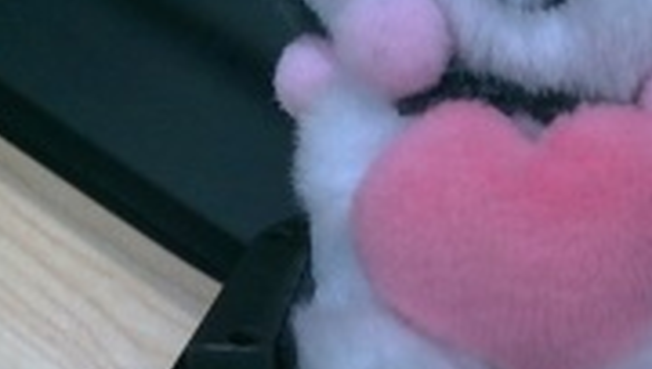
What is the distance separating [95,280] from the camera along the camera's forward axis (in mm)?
228

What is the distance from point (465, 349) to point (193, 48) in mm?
190

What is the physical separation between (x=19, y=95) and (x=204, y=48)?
0.06m

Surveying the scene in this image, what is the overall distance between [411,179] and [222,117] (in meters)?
0.17

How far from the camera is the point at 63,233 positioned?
9.22 inches

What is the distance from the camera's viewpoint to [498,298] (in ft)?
0.19

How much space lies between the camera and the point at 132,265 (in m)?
0.23

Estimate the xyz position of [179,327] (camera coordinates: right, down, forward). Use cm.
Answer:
(-3.9, 3.9, 21.8)

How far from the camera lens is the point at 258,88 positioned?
0.23 meters

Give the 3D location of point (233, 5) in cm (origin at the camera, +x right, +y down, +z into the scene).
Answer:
(-2.5, -5.1, 23.8)

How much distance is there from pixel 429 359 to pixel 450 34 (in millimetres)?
26

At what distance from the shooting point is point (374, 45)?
0.06m

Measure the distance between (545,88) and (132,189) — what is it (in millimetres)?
184

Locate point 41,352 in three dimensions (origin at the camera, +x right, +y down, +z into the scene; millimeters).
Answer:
(-77, 47, 226)

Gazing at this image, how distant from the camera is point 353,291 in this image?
0.217 ft

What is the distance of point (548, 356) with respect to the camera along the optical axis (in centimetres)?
5.8

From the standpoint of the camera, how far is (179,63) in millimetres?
237

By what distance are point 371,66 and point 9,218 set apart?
201 millimetres
